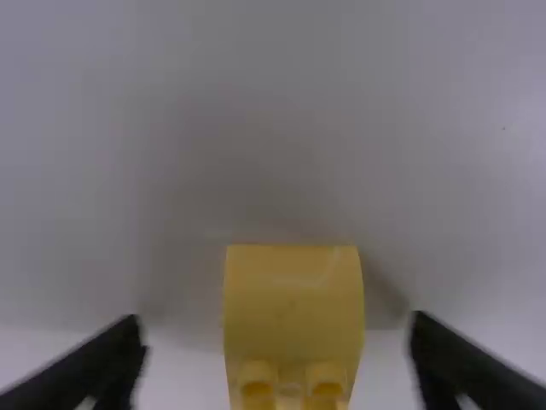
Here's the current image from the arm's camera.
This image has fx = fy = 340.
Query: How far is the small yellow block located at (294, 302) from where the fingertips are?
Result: 2.4 centimeters
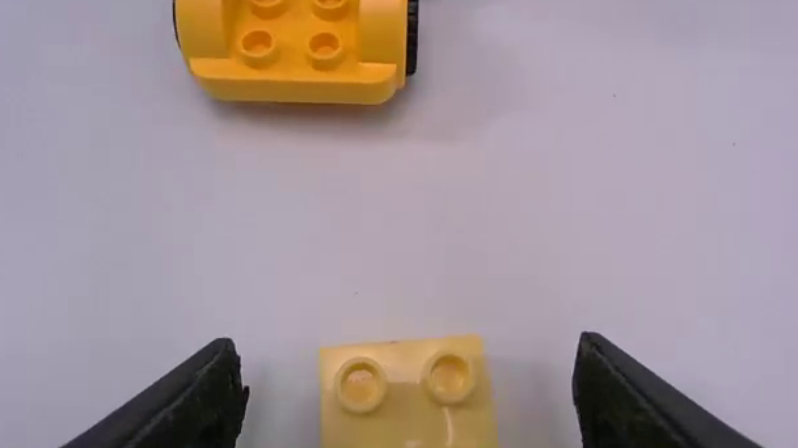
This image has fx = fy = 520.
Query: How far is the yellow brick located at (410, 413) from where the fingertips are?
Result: 0.9 centimeters
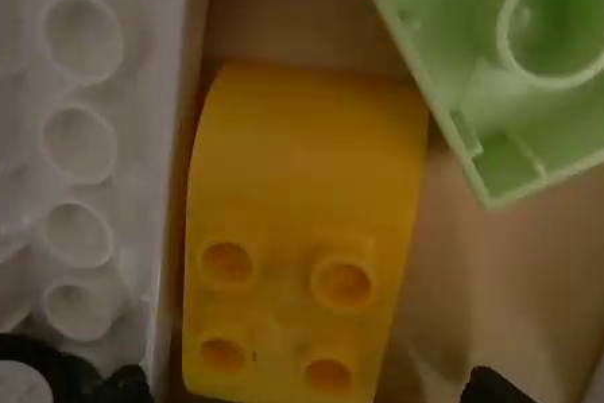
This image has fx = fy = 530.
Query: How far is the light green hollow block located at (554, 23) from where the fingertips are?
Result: 7.1 centimeters
